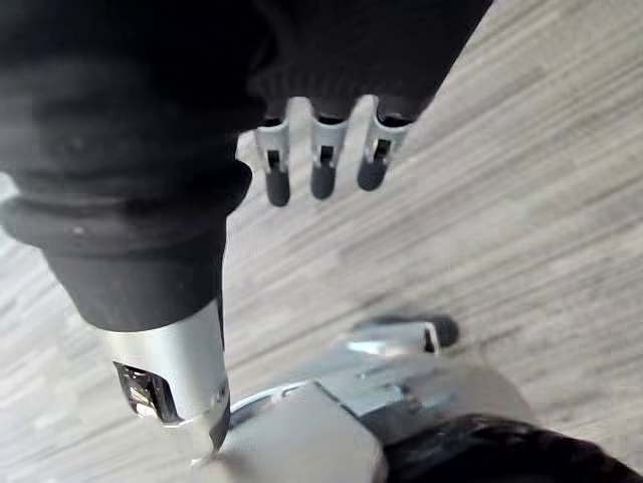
Pixel x=551, y=76 is at a depth of 50.2 cm.
Measured from the camera, pixel x=315, y=467 is 10.0 cm away.
The real-world distance between pixel x=99, y=321 and pixel x=315, y=467 is approximately 8.2 cm.
From the lens, pixel x=318, y=121 is about 11.7 cm away.
Looking at pixel x=492, y=338 and pixel x=134, y=76, what sits nearer the lens is pixel x=134, y=76.
Along the camera's viewing axis, pixel x=99, y=321 is 6.0 cm out.
